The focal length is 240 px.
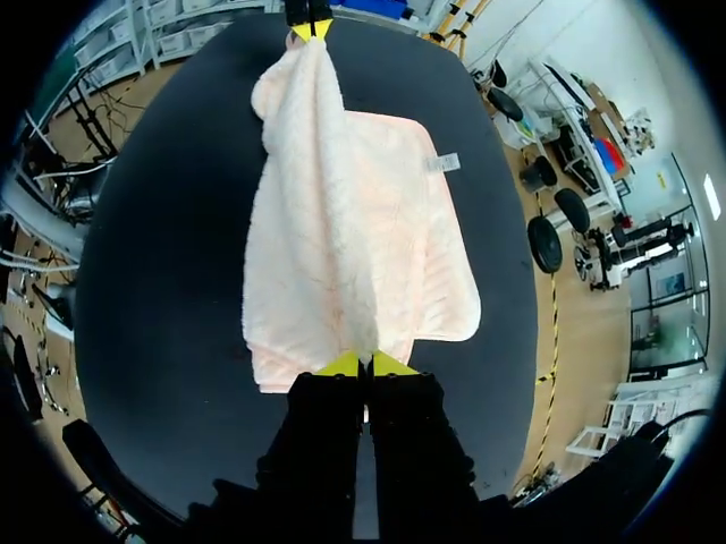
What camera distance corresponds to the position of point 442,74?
1.371ft

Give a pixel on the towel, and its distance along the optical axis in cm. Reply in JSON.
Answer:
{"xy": [340, 237], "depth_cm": 12.8}

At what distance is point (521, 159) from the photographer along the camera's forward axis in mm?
1650

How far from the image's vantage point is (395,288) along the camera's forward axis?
250mm

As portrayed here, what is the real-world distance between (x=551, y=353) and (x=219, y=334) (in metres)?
1.944

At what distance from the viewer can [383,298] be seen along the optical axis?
9.58 inches

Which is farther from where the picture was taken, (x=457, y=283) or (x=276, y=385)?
(x=457, y=283)

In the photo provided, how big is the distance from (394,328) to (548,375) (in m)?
1.790

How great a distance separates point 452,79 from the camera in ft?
1.379

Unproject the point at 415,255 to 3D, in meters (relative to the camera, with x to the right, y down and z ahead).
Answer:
(0.053, -0.015, 0.267)

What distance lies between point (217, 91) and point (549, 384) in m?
2.207

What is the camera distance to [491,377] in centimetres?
26.6

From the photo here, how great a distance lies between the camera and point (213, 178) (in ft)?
0.749

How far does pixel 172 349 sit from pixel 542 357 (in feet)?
6.131

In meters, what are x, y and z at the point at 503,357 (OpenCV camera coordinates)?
(0.187, 0.123, 0.278)

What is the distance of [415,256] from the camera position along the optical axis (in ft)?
0.874

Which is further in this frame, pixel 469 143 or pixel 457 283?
pixel 469 143

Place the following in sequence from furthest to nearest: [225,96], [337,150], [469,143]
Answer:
[469,143] → [225,96] → [337,150]
